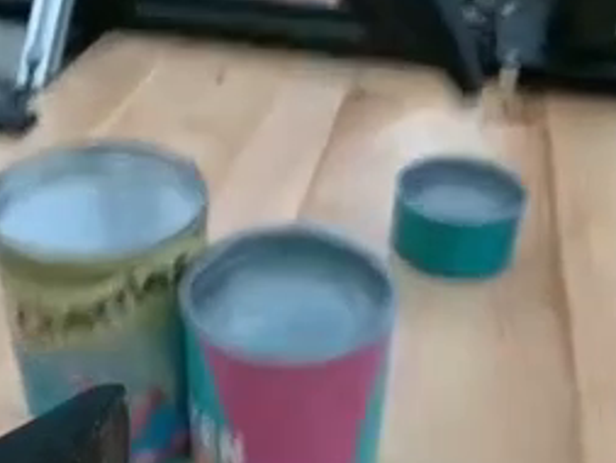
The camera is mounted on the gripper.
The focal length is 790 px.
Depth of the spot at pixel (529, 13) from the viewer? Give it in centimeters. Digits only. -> 62.1
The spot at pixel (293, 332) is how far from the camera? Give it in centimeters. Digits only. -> 21.8
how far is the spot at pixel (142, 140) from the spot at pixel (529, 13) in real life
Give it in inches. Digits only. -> 12.9
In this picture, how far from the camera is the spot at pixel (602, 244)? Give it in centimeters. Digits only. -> 40.7
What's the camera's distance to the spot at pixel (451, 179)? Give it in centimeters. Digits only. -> 39.6
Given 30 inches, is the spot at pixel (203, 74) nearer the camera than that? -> yes
